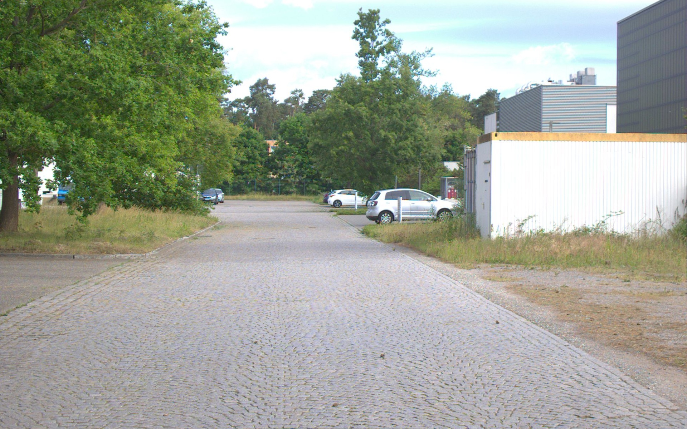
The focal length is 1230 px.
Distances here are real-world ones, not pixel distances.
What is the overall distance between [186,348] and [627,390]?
447 cm

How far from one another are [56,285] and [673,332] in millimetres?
9944

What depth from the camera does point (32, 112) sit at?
24.4 metres

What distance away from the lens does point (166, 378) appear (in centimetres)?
996

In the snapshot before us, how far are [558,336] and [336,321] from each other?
2.64m

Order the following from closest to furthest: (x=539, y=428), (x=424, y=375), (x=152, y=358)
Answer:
1. (x=539, y=428)
2. (x=424, y=375)
3. (x=152, y=358)

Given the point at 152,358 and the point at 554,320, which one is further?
the point at 554,320

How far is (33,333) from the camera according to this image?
13113 millimetres

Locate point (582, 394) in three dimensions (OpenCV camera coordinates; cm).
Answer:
(182, 139, 926)

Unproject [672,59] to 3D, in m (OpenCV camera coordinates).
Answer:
(15.66, -7.09, 58.03)

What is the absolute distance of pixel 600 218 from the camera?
28359 mm

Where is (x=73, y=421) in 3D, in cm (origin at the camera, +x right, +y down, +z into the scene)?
(-177, 139, 813)

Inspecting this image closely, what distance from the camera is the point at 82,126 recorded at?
88.7ft

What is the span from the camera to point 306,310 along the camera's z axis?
15189mm

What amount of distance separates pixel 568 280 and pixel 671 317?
5.45 metres

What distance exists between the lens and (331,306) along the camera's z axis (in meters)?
15.8

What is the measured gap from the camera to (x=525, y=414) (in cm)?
842

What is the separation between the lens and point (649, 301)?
1669 cm

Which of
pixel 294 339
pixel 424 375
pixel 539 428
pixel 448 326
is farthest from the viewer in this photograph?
pixel 448 326

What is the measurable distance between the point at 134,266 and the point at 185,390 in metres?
15.8

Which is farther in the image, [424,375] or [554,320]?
[554,320]

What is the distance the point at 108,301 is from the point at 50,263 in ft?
26.6

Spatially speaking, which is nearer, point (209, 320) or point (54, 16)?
point (209, 320)
